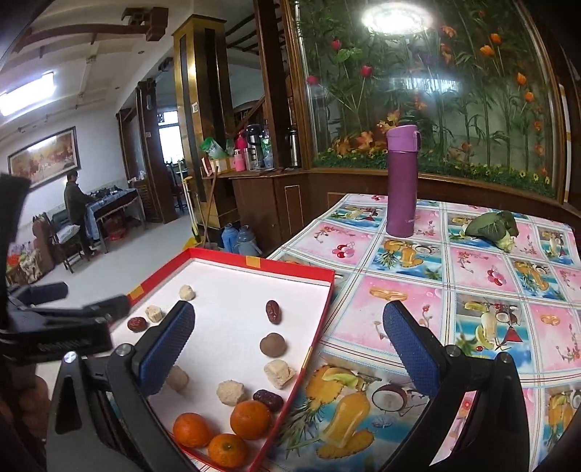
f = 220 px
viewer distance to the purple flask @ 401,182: 37.8 cm.
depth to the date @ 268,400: 14.8 cm.
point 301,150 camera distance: 145.0 cm.
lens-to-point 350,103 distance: 118.5 cm.
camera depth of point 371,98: 109.0 cm.
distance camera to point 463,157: 93.1 cm.
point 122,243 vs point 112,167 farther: Point 112,167.
